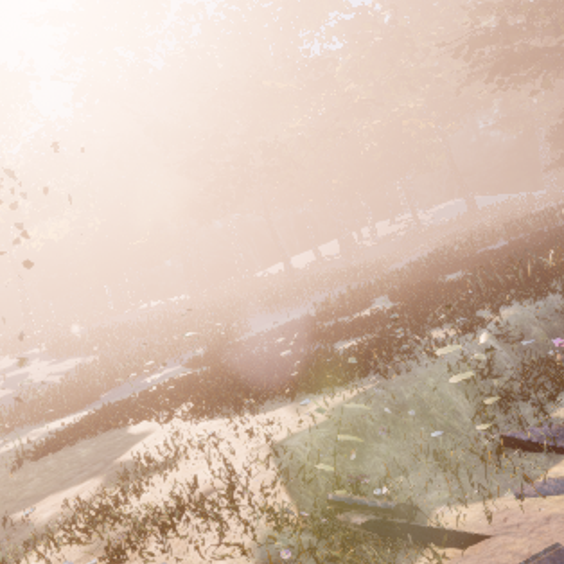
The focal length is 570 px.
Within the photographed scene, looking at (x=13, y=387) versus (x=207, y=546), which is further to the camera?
(x=13, y=387)

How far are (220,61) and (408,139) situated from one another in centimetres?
2710

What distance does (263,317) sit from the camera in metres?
43.8

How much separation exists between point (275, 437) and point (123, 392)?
58.4ft

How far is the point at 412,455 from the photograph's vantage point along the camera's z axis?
10623 millimetres

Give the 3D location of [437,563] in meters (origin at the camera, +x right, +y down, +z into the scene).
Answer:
(1.78, 3.32, 7.27)

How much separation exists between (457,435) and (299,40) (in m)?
54.2

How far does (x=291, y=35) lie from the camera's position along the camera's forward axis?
62963 millimetres

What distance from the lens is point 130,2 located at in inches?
2273

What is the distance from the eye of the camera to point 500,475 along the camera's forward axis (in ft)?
30.2

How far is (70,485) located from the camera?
46.5 feet

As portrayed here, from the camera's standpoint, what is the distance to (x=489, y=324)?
1500 cm

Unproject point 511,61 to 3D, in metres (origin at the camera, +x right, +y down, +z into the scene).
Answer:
(15.42, -15.26, 41.50)

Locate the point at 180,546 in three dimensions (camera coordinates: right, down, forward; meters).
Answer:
(-1.61, 4.04, 8.82)

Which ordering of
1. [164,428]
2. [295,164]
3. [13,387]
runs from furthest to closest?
[295,164]
[13,387]
[164,428]

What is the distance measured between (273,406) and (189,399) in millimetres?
5665

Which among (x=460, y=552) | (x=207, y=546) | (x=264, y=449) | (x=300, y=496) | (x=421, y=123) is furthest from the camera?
(x=421, y=123)

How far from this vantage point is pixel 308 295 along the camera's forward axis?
48.7m

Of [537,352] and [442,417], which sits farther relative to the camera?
[537,352]

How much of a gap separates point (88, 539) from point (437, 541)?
5.91 m

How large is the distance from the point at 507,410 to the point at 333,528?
4.52 m

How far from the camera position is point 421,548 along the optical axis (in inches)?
308

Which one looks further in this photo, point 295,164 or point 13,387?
point 295,164
